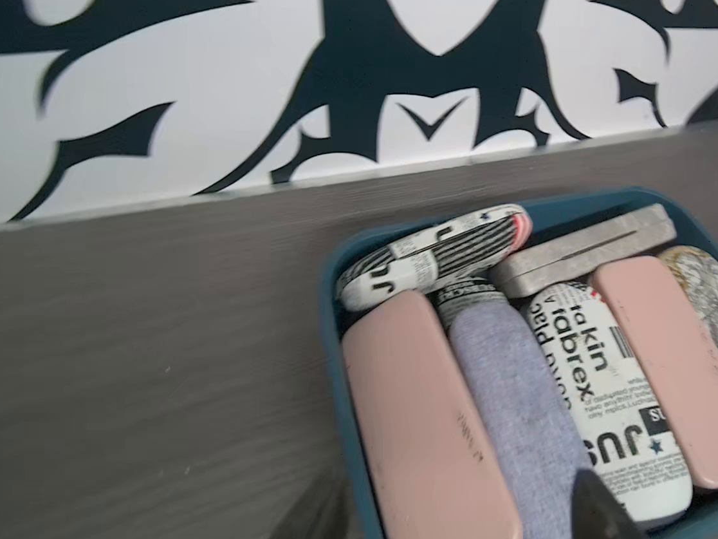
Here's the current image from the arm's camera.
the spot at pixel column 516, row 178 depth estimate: 0.49 meters.
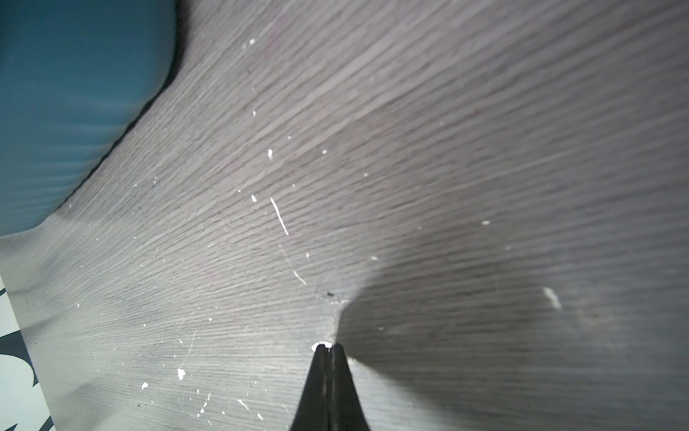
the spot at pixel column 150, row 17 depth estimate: 0.10 meters.
